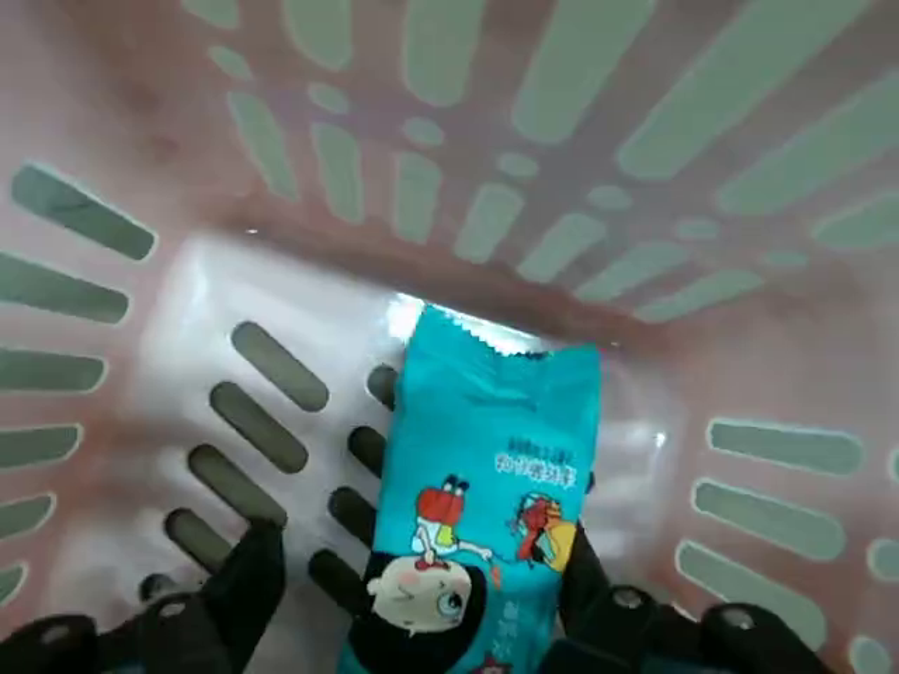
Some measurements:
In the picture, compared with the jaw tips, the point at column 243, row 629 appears lower.
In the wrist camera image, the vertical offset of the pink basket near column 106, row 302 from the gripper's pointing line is 66 mm up.
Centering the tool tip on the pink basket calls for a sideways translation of 73 mm to the left.
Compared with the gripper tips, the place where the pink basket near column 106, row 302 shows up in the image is higher.
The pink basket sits 127 mm from the camera.
